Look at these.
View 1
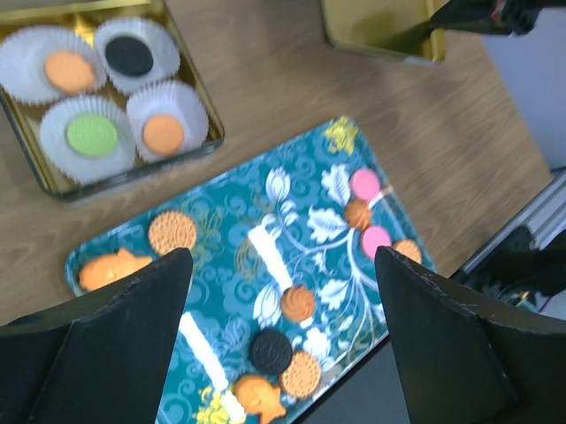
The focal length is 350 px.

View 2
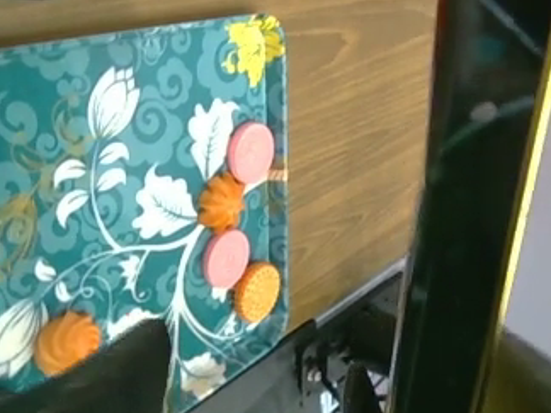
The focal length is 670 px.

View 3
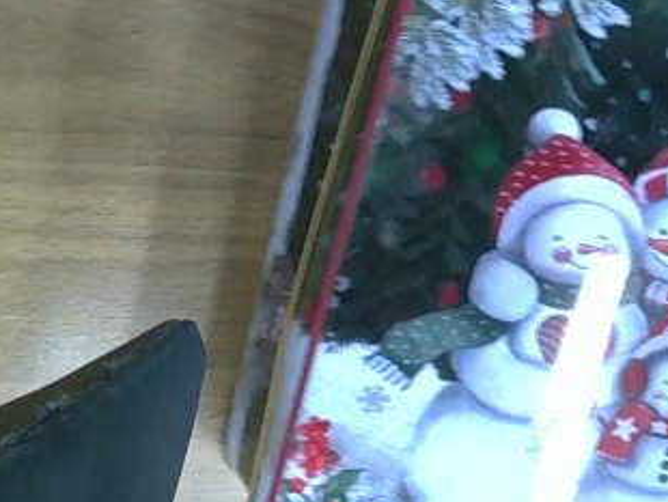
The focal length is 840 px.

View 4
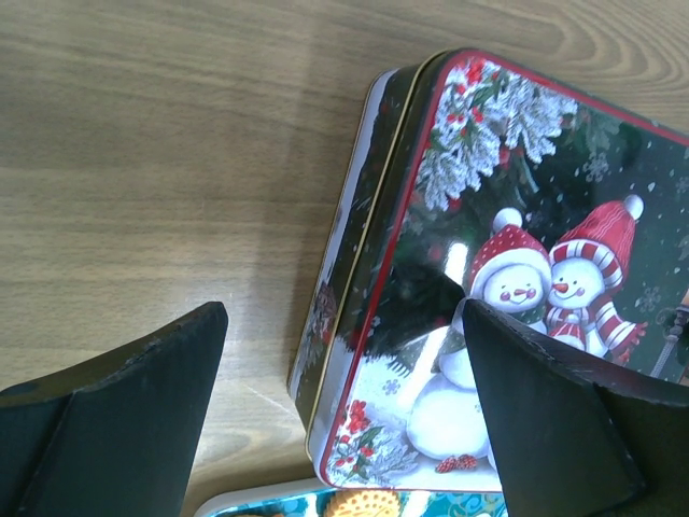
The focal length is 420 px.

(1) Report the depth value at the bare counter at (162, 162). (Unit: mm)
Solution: 162 millimeters.
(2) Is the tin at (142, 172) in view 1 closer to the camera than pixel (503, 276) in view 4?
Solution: No.
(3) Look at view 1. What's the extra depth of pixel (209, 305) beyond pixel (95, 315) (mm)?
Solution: 284 millimeters.
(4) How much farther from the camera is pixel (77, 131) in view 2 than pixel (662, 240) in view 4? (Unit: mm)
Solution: 213 millimeters.
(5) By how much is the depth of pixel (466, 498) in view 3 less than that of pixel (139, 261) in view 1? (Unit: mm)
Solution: 138 millimeters.
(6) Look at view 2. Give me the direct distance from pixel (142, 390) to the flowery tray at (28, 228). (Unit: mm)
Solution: 262 millimeters.
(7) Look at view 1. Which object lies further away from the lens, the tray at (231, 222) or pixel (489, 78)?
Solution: Pixel (489, 78).
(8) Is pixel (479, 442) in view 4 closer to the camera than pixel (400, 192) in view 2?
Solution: Yes.
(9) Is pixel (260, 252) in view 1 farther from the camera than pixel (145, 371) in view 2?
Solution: Yes.
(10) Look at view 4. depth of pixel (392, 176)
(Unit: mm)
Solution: 137 millimeters.
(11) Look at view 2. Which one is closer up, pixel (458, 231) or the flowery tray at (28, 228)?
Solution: Pixel (458, 231).
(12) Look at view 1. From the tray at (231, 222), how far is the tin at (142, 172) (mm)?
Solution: 109 millimeters.
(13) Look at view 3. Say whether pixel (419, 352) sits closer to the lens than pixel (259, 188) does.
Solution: Yes.
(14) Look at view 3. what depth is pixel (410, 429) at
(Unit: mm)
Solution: 194 millimeters.
